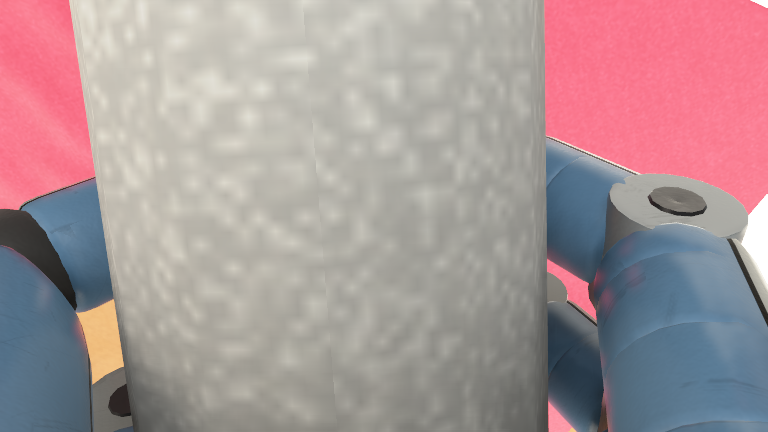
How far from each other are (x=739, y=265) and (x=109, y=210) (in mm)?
70

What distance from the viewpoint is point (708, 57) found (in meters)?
0.41

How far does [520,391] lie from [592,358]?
0.05m

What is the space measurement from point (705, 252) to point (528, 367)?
2.5 cm

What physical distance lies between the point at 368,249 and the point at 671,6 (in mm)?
416

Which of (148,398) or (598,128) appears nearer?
(148,398)

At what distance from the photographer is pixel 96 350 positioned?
54.0 cm

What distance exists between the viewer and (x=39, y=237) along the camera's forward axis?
7.8 cm

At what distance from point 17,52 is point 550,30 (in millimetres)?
368

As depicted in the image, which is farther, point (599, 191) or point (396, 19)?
point (599, 191)

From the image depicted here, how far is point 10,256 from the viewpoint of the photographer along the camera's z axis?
0.233 feet

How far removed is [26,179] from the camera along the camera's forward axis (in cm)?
46.4

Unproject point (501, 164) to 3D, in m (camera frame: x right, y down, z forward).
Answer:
(0.012, -0.005, 0.059)

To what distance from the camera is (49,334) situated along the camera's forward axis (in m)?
0.06

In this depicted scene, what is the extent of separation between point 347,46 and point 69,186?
60mm

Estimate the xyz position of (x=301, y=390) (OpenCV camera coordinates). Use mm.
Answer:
(-8, 16, 54)

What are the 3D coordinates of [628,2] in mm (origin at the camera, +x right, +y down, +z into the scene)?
(162, -141, 391)

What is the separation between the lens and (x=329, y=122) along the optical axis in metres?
0.05

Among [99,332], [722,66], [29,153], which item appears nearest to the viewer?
[722,66]

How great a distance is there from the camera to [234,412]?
56 mm

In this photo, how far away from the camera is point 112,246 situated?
2.44 inches

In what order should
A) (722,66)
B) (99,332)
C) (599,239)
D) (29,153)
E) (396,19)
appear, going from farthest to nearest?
(99,332) → (29,153) → (722,66) → (599,239) → (396,19)
